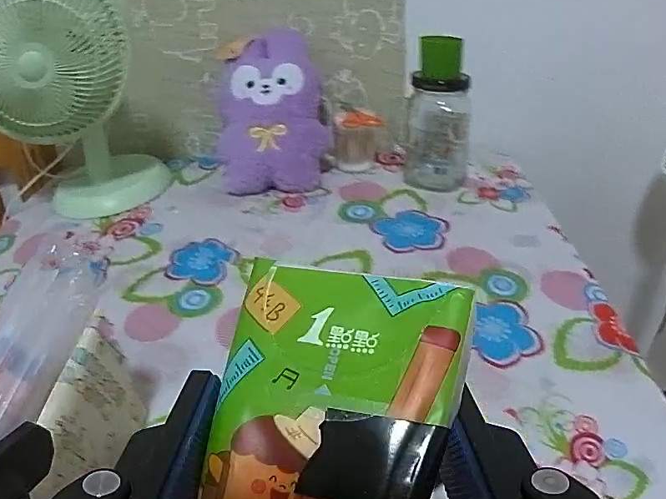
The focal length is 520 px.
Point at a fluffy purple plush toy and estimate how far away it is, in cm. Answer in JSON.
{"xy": [274, 138], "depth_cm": 60.8}
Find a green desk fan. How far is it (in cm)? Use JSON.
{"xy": [42, 56], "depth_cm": 45.6}
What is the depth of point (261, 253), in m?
0.520
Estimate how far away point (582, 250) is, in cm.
83.6
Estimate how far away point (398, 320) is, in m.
0.103
